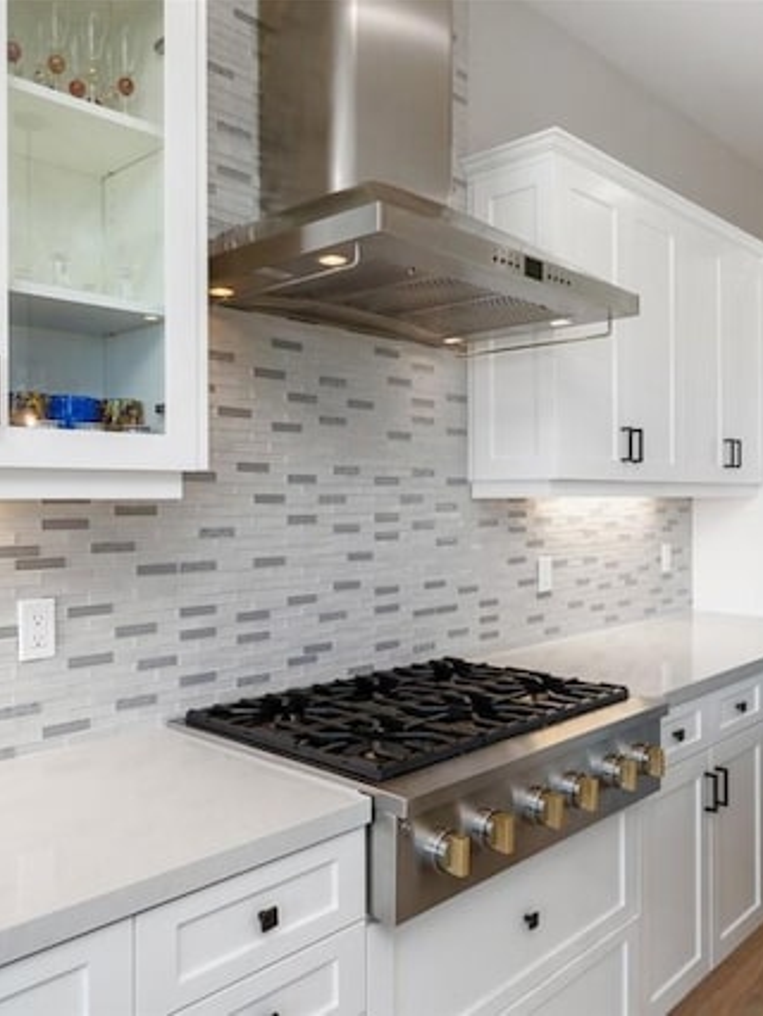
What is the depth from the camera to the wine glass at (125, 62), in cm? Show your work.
Edges: (130, 26), (120, 109)
Physical size parallel to the image plane ≈ 14.4 cm
Size in the image = √((130 − 120)² + (109 − 26)²) = 84 px
Focal length ≈ 890 px
Depth = focal length × physical size ÷ size in the image = 890 × 14.4 ÷ 84 = 152.6 cm
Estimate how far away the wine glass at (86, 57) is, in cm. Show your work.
Edges: (90, 10), (90, 102)
Physical size parallel to the image plane ≈ 15.6 cm
Size in the image = 102 − 10 = 92 px
Depth = focal length × physical size ÷ size in the image = 890 × 15.6 ÷ 92 = 150.9 cm
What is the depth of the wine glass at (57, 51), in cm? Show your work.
Edges: (55, 2), (52, 88)
Physical size parallel to the image plane ≈ 14.1 cm
Size in the image = √((55 − 52)² + (88 − 2)²) = 86 px
Depth = focal length × physical size ÷ size in the image = 890 × 14.1 ÷ 86 = 145.9 cm
